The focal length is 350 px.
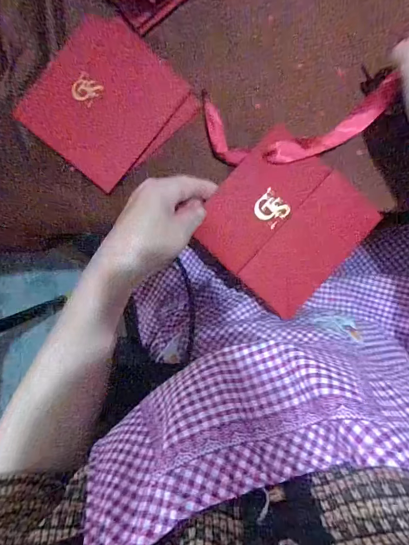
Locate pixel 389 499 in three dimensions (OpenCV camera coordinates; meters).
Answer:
(0.094, 0.116, 0.178)

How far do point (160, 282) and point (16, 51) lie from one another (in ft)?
1.006

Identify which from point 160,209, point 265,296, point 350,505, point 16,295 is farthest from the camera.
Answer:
point 16,295

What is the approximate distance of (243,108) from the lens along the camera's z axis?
1.202 feet

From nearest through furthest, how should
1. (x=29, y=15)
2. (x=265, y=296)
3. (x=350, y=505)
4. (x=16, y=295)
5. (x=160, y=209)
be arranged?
(x=350, y=505) < (x=160, y=209) < (x=265, y=296) < (x=29, y=15) < (x=16, y=295)

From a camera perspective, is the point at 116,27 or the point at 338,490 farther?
the point at 116,27

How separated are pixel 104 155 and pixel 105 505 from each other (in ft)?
1.014

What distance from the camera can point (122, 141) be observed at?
14.41 inches

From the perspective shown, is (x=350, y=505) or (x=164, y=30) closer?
(x=350, y=505)

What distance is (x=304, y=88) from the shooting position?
1.185ft

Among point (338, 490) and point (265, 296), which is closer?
point (338, 490)

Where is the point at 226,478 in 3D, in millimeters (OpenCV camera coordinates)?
(11, 108, 183)

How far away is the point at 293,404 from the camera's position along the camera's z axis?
221 millimetres

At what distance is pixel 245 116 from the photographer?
365 mm

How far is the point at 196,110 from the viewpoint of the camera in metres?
0.366

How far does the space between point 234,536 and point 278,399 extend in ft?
0.260

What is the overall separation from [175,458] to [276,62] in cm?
37.7

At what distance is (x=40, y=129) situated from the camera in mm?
379

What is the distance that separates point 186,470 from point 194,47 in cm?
39.3

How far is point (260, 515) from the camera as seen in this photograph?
0.577ft

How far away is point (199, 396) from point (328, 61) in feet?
1.153

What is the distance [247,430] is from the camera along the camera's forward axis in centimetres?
20.6

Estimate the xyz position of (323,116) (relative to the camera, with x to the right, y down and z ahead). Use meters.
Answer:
(0.118, -0.155, 0.348)
